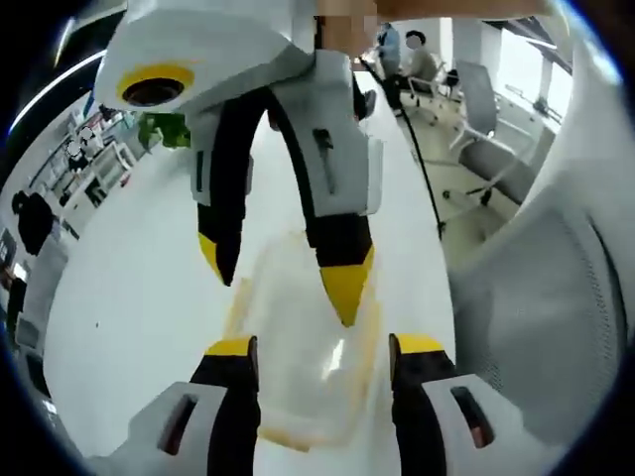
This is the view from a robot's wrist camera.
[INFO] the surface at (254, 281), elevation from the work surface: 0.000 metres
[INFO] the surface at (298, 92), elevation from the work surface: 0.206 metres
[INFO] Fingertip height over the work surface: 0.095 metres
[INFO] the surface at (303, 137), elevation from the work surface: 0.189 metres
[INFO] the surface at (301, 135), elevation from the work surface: 0.190 metres
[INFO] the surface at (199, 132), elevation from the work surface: 0.193 metres
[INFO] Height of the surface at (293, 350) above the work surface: 0.000 metres
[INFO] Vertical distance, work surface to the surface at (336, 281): 0.133 metres
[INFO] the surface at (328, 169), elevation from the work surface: 0.177 metres
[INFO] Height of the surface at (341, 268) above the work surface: 0.139 metres
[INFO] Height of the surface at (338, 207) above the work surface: 0.164 metres
